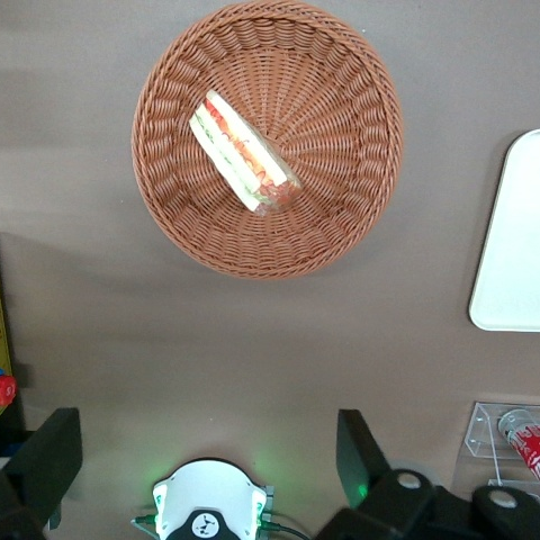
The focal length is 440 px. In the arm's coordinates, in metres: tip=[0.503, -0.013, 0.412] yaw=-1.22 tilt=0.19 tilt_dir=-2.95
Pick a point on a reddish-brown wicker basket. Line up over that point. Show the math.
Reddish-brown wicker basket: at (288, 64)
Where the gripper would land: (243, 205)
Gap right in the image ≈ 0.051 m
Gap up in the image ≈ 0.157 m
Image right, in the arm's axes = (cos(yaw), sin(yaw)) = (cos(-1.22), sin(-1.22)) = (0.344, -0.939)
Image up, in the arm's axes = (-sin(yaw), cos(yaw)) = (0.939, 0.344)
Move = gap right × image right + gap up × image up = 0.051 × (0.344, -0.939) + 0.157 × (0.939, 0.344) = (0.165, 0.006) m
Goal = tip + move = (0.503, -0.013) + (0.165, 0.006) = (0.668, -0.007) m
Distance to move = √(0.165² + 0.006²) = 0.165 m
Lined up to begin with (within 0.02 m)? 0.165 ≥ 0.02, so no
